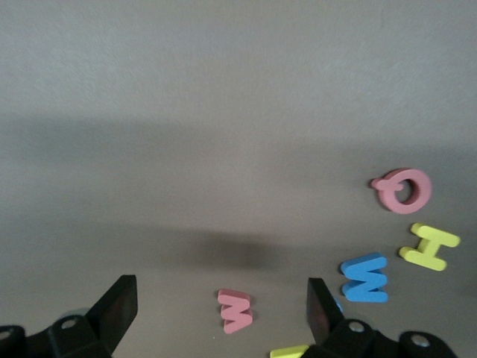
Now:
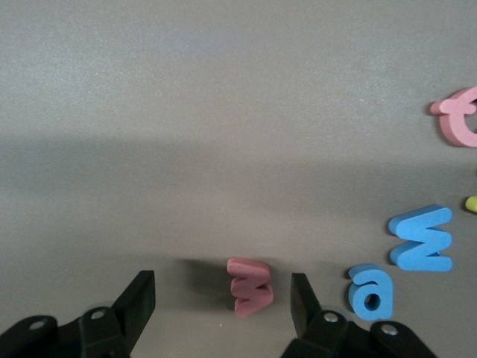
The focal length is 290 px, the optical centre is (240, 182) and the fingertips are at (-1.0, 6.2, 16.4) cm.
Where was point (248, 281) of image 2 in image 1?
[233, 308]
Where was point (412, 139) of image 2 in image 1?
[357, 204]
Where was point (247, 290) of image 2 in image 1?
[232, 314]
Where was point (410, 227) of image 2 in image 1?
[355, 270]
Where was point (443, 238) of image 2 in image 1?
[380, 278]
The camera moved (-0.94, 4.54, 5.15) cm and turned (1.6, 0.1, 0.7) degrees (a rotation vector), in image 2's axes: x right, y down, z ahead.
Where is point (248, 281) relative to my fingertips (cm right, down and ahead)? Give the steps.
Match in image 1: (233, 308)
Lens distortion: small
With the camera's turn undone = (233, 308) rotated by (-1.6, -0.1, -0.7) degrees = (234, 318)
Parallax in y = 318 - 281 = 37 px
Pixels from centre = 318 - 182 = 136 px
Depth = (focal length * move down - pixels from centre * move ahead) / parallax = (290 * 4.54 - 136 * 5.15) / 37 = (1316.6 - 700.4) / 37 = 616.2 / 37 = 16.7 cm
Right of the camera = (x - centre x) * depth / focal length = (248 - 240) * 16.7 / 290 = 0.5 cm
Down from the camera = (y - centre y) * depth / focal length = (281 - 182) * 16.7 / 290 = 5.7 cm
From the fingertips = (right, down, depth) - fingertips = (0.5, 5.7, 16.7) - (-1.0, 6.2, 16.4) = (1.5, -0.5, 0.3) cm
Between the fingers? yes
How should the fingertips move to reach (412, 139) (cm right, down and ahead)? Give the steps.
Match in image 1: (357, 204)
Lens distortion: small
With the camera's turn undone = (357, 204) rotated by (-1.6, -0.1, -0.7) degrees = (357, 211)
Parallax in y = 211 - 139 = 72 px
Pixels from centre = 211 - 182 = 29 px
Depth = (focal length * move down - pixels from centre * move ahead) / parallax = (290 * 4.54 - 29 * 5.15) / 72 = (1316.6 - 149.35) / 72 = 1167.25 / 72 = 16.2 cm
Right of the camera = (x - centre x) * depth / focal length = (412 - 240) * 16.2 / 290 = 9.6 cm
Down from the camera = (y - centre y) * depth / focal length = (139 - 182) * 16.2 / 290 = -2.4 cm
From the fingertips = (right, down, depth) - fingertips = (9.6, -2.4, 16.2) - (-1.0, 6.2, 16.4) = (10.6, -8.6, -0.2) cm
Between the fingers? no
